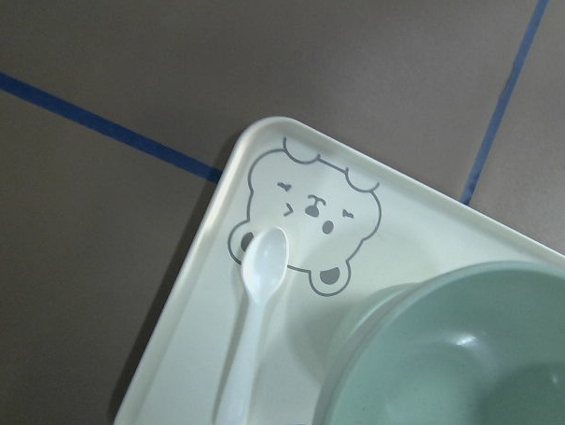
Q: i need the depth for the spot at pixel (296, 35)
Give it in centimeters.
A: About 31.8 centimeters
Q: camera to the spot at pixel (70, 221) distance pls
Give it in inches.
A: About 11.0 inches
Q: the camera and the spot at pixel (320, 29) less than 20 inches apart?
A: Yes
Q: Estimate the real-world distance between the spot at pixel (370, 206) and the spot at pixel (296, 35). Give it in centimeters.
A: About 13.9 centimeters
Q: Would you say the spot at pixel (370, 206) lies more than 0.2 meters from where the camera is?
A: Yes
